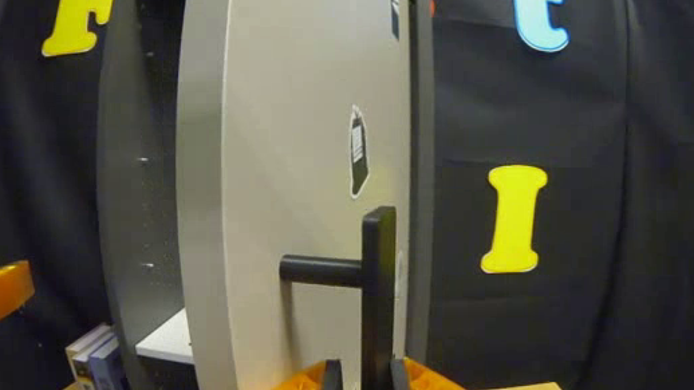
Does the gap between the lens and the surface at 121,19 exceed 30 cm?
yep

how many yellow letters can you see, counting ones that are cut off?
there are two yellow letters.

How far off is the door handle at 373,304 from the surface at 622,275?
118.0 cm

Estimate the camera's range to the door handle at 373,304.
13.1 cm

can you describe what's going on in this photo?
a gripper with orange parts is up close to a light grey door panel that has a black handle and a sticker on it. black material hangs on both sides with bright cutout letters stuck to it. there's a shelf at the left of the door and a few books near the bottom left corner.

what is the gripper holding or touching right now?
it looks like it's at the lower end of the black handle, with a finger on either side of it.

